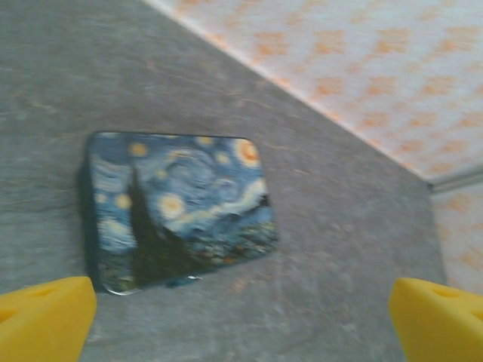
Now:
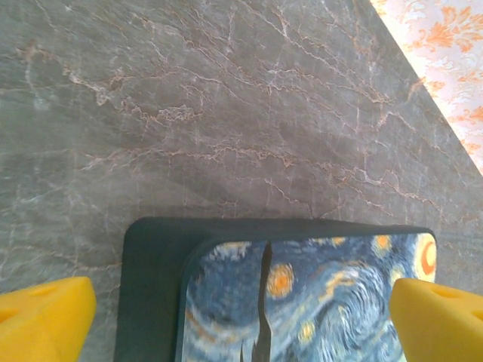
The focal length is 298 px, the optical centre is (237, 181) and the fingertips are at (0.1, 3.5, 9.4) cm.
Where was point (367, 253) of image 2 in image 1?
[194, 144]
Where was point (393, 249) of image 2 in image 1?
[215, 144]
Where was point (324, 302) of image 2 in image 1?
[170, 162]
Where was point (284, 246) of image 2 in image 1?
[136, 135]
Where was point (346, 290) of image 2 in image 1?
[183, 159]
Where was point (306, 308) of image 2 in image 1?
[158, 163]
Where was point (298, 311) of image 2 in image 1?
[153, 164]
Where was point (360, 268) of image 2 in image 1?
[190, 150]
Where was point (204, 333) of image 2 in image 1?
[101, 164]
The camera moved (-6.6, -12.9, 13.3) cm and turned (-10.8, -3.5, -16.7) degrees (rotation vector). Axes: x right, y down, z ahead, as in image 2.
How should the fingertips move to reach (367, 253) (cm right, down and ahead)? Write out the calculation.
In image 1: (194, 144)
Lens distortion: small
Corrected for the turn = (194, 144) rotated by (10.8, 3.5, 16.7) degrees = (232, 77)
Parallax in y = 77 - 253 = -176 px
Pixels from centre = 77 - 181 = -104 px
Depth = (focal length * move down - pixels from centre * move ahead) / parallax = (298 * (-12.9) - (-104) * 13.3) / (-176) = (-3844.2 - (-1383.2)) / (-176) = -2461 / (-176) = 14.0 cm
Right of the camera = (x - centre x) * depth / focal length = (367 - 237) * 14.0 / 298 = 6.1 cm
Down from the camera = (y - centre y) * depth / focal length = (253 - 181) * 14.0 / 298 = 3.4 cm
Offset = (right, down, depth) - fingertips = (6.1, 3.4, 14.0) - (0.1, 3.5, 9.4) = (6.0, -0.1, 4.6) cm
Between the fingers? no
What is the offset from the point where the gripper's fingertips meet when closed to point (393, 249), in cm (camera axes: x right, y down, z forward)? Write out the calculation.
In image 1: (215, 144)
Lens distortion: small
Corrected for the turn = (215, 144) rotated by (10.8, 3.5, 16.7) degrees = (253, 83)
Parallax in y = 83 - 249 = -166 px
Pixels from centre = 83 - 181 = -98 px
Depth = (focal length * move down - pixels from centre * move ahead) / parallax = (298 * (-12.9) - (-98) * 13.3) / (-166) = (-3844.2 - (-1303.4)) / (-166) = -2540.8 / (-166) = 15.3 cm
Right of the camera = (x - centre x) * depth / focal length = (393 - 237) * 15.3 / 298 = 8.0 cm
Down from the camera = (y - centre y) * depth / focal length = (249 - 181) * 15.3 / 298 = 3.5 cm
Offset = (right, down, depth) - fingertips = (8.0, 3.5, 15.3) - (0.1, 3.5, 9.4) = (7.9, 0.0, 5.9) cm
Between the fingers? no
